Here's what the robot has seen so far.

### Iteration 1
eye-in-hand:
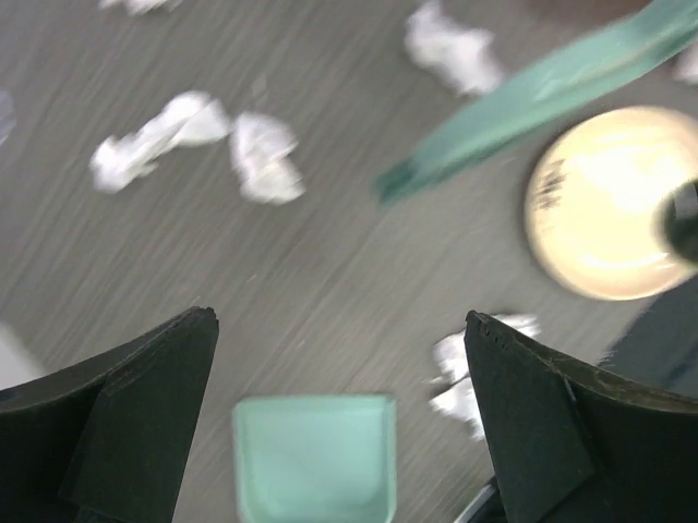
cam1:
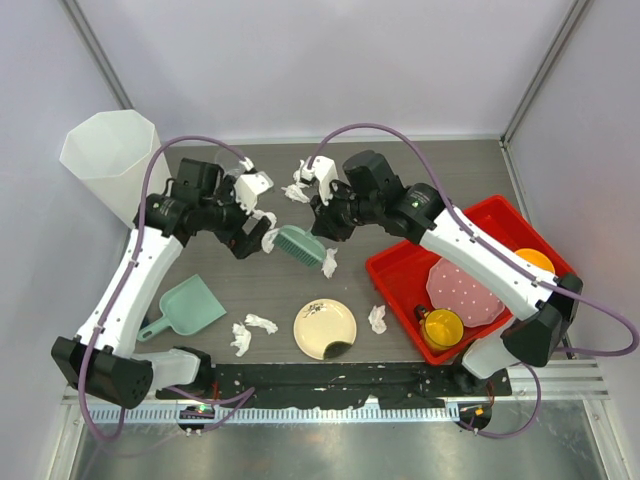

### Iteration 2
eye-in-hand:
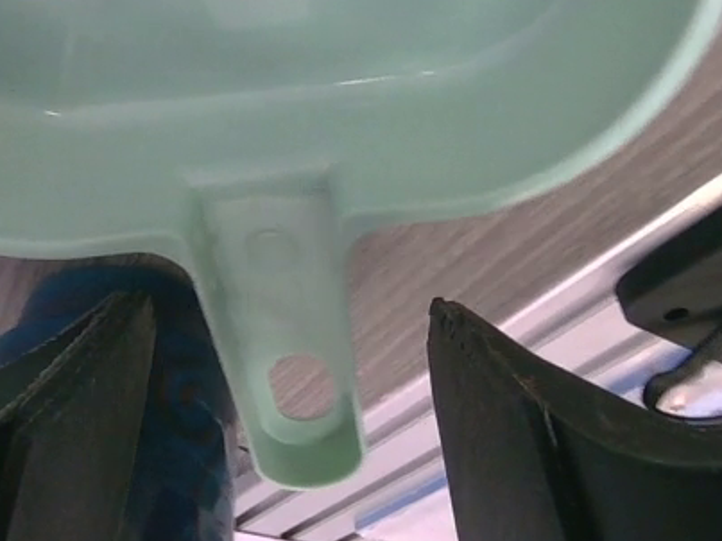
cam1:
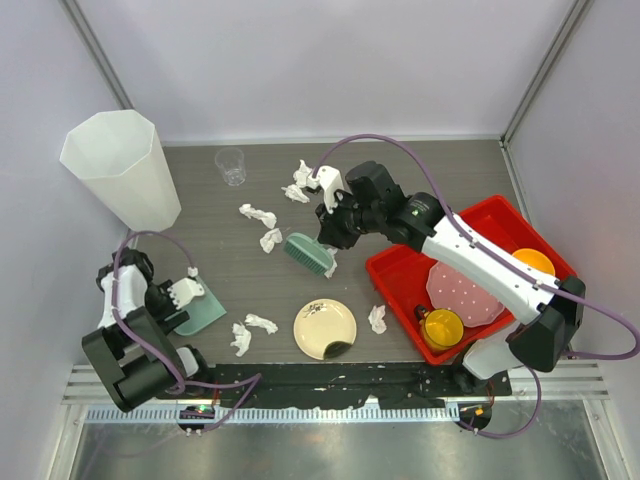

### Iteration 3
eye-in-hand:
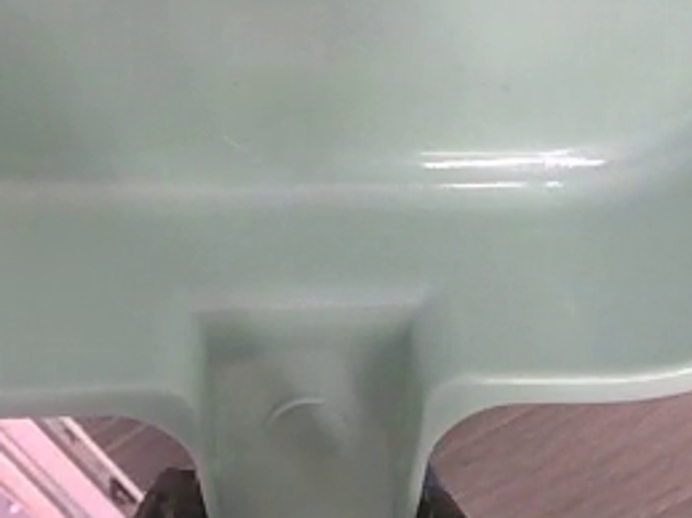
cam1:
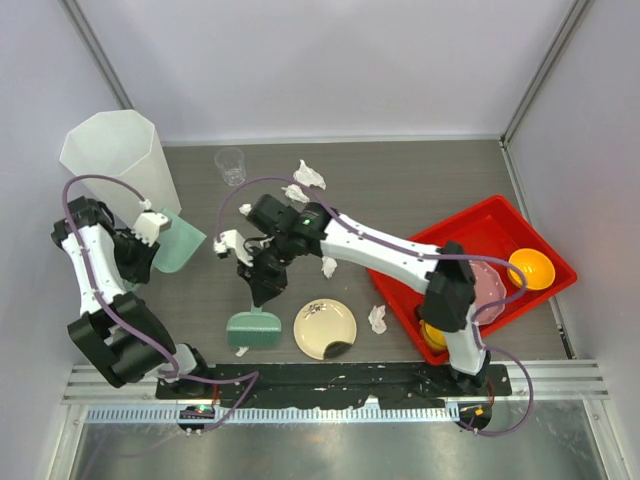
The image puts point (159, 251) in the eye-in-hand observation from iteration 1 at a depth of 37.8 cm.
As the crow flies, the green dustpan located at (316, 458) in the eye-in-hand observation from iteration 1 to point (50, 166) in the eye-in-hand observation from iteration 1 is 35.4 cm.
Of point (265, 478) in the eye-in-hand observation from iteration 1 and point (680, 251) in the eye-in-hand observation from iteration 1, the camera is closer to point (680, 251) in the eye-in-hand observation from iteration 1.
